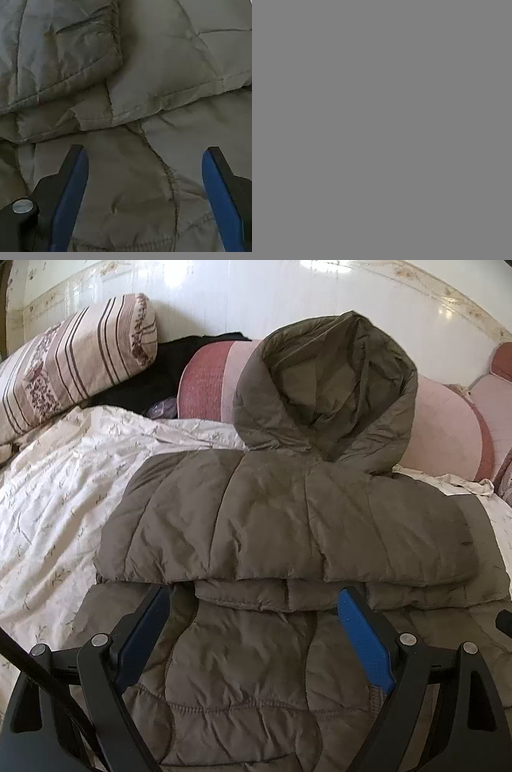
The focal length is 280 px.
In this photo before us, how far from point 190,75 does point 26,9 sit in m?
0.136

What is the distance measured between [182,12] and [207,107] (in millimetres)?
72

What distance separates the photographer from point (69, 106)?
19.0 centimetres

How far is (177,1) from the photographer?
194 millimetres

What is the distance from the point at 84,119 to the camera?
0.621 ft

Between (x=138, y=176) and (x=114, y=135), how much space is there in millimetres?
34

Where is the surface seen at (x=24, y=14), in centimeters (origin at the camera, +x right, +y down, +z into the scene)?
(-8.0, -8.4, 19.8)

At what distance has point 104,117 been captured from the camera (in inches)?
7.35

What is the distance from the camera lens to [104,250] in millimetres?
151

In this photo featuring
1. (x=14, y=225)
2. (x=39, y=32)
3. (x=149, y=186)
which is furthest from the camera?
(x=39, y=32)

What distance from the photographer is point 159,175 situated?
166 millimetres

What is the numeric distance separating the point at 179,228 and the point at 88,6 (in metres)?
0.155

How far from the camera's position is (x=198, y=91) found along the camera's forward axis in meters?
0.174

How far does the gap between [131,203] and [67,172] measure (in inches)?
2.75

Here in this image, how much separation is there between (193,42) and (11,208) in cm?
15.0

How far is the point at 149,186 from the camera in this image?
164 millimetres

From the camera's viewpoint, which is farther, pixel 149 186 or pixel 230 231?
pixel 149 186

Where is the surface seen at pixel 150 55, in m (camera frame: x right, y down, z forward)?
(0.016, -0.046, 0.181)

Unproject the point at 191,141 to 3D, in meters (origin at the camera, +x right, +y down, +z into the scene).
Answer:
(0.040, 0.010, 0.168)

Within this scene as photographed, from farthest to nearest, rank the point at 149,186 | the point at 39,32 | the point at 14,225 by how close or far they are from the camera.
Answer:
the point at 39,32 → the point at 149,186 → the point at 14,225

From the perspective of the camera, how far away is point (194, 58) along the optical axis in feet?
0.574

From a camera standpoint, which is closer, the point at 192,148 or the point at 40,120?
the point at 192,148
